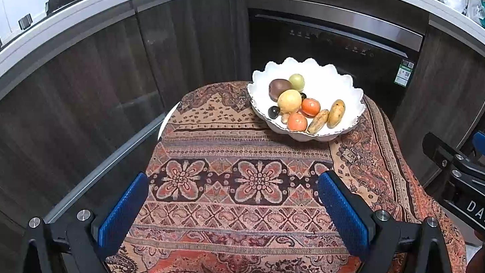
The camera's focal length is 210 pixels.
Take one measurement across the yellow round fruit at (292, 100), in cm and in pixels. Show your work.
Actual size ≈ 6.0 cm
Endpoints: (278, 107), (301, 96)
Size in the image = √((301 − 278)² + (107 − 96)²) = 25 px
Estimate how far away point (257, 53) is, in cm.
77.8
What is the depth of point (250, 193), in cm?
35.3
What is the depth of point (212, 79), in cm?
75.1
